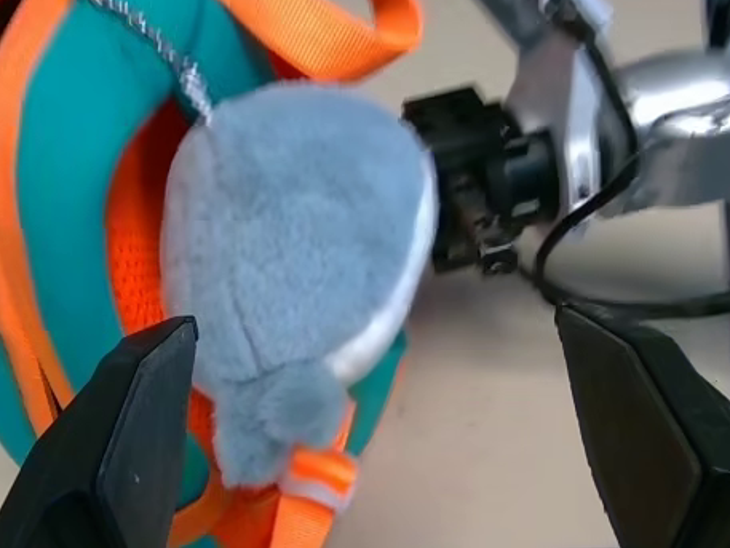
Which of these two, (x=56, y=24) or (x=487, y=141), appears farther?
(x=487, y=141)

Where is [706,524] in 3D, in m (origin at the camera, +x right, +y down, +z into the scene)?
(0.043, 0.031, 0.079)

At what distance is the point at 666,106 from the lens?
241 millimetres

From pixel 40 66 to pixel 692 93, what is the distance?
0.719 ft

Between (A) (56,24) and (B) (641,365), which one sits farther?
(A) (56,24)

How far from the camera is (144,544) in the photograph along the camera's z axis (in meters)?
0.083

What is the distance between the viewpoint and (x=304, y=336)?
0.161 meters

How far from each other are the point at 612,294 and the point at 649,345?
31.3 cm

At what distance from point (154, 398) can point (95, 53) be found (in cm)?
9.7

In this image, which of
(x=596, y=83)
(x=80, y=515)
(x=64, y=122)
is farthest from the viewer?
(x=596, y=83)

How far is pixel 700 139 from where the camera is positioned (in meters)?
0.240

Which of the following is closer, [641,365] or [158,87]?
[641,365]

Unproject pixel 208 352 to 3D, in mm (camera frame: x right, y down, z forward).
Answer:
(-41, 21, 163)

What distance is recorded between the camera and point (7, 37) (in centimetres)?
14.5

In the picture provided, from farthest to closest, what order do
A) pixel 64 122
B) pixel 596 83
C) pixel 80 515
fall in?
pixel 596 83 → pixel 64 122 → pixel 80 515

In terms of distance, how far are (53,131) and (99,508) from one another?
103 mm

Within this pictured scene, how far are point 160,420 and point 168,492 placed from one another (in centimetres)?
1.1

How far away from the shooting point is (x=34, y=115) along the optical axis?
142mm

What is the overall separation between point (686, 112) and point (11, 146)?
0.223 m

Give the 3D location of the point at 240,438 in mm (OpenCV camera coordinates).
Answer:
(-33, 43, 163)

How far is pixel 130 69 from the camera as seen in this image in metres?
0.156

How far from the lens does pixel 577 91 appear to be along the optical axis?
0.746ft

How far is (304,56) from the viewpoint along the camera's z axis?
197 millimetres
